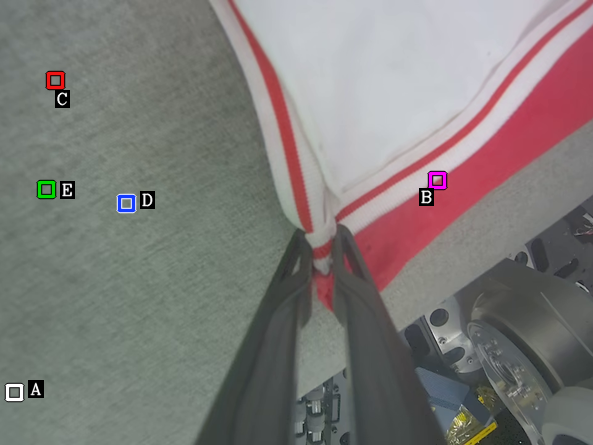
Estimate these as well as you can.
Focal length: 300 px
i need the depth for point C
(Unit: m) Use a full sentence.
The scene depth at point C is 0.088 m.
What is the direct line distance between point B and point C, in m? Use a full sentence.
Point C lies at a distance from point B of about 0.126 m.
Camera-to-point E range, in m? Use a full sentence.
The z-distance from the camera to point E is 0.096 m.
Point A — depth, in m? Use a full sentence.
Measured from the camera, point A is 0.116 m away.
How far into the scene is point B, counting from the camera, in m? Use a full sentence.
Point B has a depth from the camera of 0.111 m.
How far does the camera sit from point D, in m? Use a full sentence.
Measured from the camera, point D is 0.100 m away.
